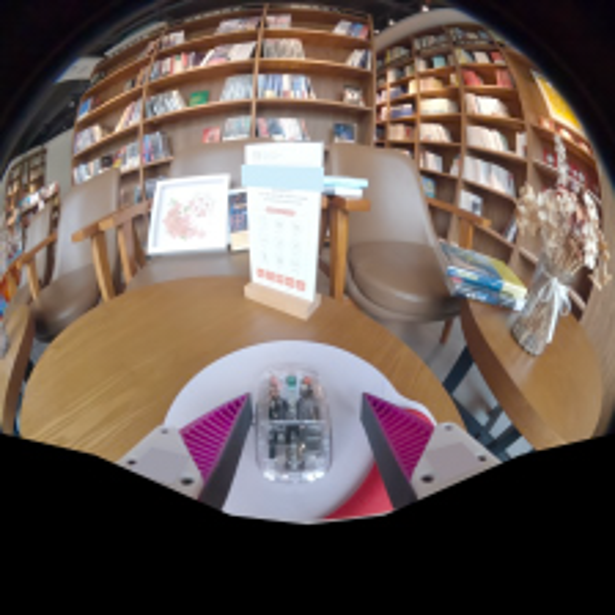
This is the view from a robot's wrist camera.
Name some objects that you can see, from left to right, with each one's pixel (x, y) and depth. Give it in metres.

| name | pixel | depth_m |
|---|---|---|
| white framed picture | [188, 215] | 0.731 |
| book | [212, 133] | 1.421 |
| book | [237, 199] | 0.762 |
| white sign with wooden base | [284, 182] | 0.251 |
| book | [341, 133] | 1.512 |
| white round plate | [344, 377] | 0.241 |
| red object | [372, 498] | 0.125 |
| brown leather chair | [396, 262] | 0.763 |
| book | [429, 188] | 2.460 |
| book | [459, 286] | 0.391 |
| book | [476, 267] | 0.414 |

